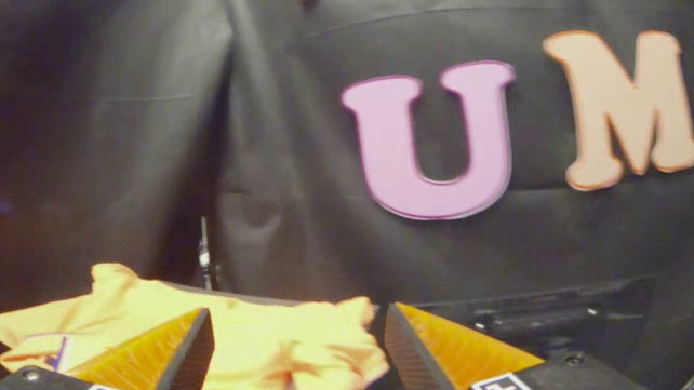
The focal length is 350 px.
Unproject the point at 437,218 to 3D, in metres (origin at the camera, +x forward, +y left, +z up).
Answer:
(0.585, -0.153, -0.047)

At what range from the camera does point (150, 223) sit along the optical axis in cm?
60.5

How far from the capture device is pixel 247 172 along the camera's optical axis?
0.705 m

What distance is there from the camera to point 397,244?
622 millimetres

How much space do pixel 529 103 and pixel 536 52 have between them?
103mm

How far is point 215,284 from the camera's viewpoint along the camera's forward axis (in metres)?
0.746

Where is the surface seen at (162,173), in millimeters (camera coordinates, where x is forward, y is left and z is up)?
(613, 351, 43)

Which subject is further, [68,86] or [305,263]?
[305,263]

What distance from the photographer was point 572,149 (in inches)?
19.31

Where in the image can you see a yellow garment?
(252, 347)

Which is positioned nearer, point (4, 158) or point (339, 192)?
point (4, 158)

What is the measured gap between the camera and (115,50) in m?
0.509

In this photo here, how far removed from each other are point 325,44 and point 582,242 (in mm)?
619

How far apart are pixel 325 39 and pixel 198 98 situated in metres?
0.293

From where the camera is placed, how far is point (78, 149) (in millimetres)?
478

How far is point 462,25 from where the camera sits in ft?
1.715

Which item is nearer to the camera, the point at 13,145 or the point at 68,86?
the point at 13,145

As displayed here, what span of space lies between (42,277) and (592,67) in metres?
1.019
